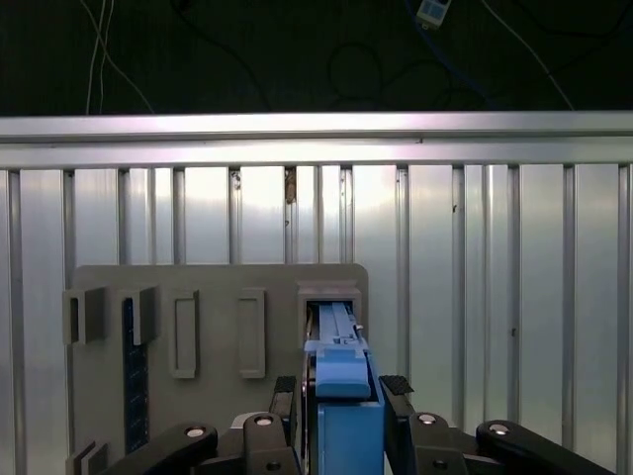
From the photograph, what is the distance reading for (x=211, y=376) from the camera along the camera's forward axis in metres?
0.272

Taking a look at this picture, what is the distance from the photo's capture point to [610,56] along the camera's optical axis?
3.646 ft

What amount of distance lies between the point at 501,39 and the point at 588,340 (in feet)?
3.617

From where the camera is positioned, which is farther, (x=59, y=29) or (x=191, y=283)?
(x=59, y=29)

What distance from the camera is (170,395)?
274mm

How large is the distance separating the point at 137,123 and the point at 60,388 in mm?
200

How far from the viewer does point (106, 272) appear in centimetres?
27.4

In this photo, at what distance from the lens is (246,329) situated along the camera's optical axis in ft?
0.873

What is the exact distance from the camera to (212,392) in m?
0.273

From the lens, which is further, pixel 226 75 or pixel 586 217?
pixel 226 75

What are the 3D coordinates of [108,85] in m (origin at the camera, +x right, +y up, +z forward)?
(-0.595, 0.452, 1.125)

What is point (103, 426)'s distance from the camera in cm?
27.6

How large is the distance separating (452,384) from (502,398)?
38mm

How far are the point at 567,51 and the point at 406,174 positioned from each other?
116.4 cm

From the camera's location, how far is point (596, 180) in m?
0.278

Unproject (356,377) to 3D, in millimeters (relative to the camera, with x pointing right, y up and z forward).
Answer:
(13, -42, 122)

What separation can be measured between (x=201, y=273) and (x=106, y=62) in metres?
1.135

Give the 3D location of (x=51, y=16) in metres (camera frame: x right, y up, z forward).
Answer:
(-0.759, 0.652, 1.124)

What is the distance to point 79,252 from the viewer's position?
0.282 meters

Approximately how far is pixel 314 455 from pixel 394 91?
1.124 m

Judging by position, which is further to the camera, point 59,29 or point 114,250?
point 59,29
